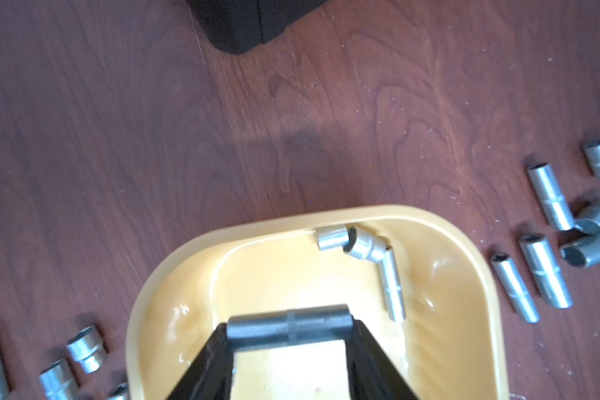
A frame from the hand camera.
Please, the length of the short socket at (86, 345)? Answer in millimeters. 26 mm
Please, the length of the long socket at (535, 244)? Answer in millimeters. 55 mm
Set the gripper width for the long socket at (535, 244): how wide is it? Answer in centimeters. 1.8 cm
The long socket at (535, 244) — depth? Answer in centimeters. 16.8 cm
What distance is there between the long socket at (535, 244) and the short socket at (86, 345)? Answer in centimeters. 31.3 cm
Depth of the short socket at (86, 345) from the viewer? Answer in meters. 0.157 m
